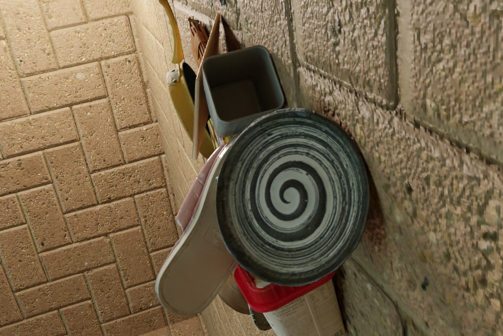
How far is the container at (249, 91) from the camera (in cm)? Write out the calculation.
Edges: (213, 55), (239, 133)
Real span ≈ 11.2 cm
Span in pixels = √((239 - 213)² + (133 - 55)²) = 82 px
Focal length ≈ 510 px
Distance from the camera = focal length · real span / span in pixels = 510 · 11.2 / 82 = 69.7 cm
